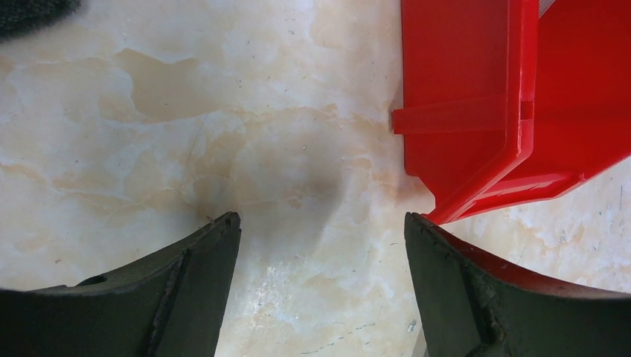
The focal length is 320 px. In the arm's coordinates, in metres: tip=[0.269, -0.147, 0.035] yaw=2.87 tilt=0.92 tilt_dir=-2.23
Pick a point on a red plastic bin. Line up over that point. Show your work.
Red plastic bin: pixel (511, 122)
Going straight down, the gripper lands at: (301, 213)
Offset right in the image ≈ 0.055 m
Offset up in the image ≈ 0.042 m
Image right, in the arm's axes = (cos(yaw), sin(yaw)) = (cos(2.87), sin(2.87)) = (-0.963, 0.268)
Image up, in the arm's axes = (-sin(yaw), cos(yaw)) = (-0.268, -0.963)
Move = offset right · image right + offset up · image up = 0.055 · (-0.963, 0.268) + 0.042 · (-0.268, -0.963) = (-0.064, -0.026) m
New position = tip + move = (0.269, -0.147) + (-0.064, -0.026) = (0.205, -0.173) m
Distance to move = √((-0.064)² + (-0.026)²) = 0.069 m
Lined up before the move (within 0.02 m)? 0.069 ≥ 0.02, so no
